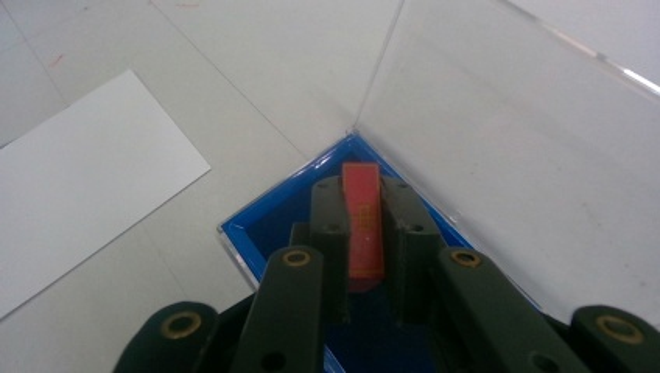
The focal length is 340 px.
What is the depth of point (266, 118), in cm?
20.6
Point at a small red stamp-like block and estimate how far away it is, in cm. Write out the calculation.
Location: (360, 174)
Edges: (360, 163), (366, 290)
Size in pixels = sqrt((366 - 360)^2 + (290 - 163)^2) = 127 px
True size ≈ 4.0 cm
Distance from the camera = focal length * true size / size in pixels = 340 * 4.0 / 127 = 10.7 cm
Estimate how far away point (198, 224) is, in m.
0.179
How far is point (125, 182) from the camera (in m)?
0.192
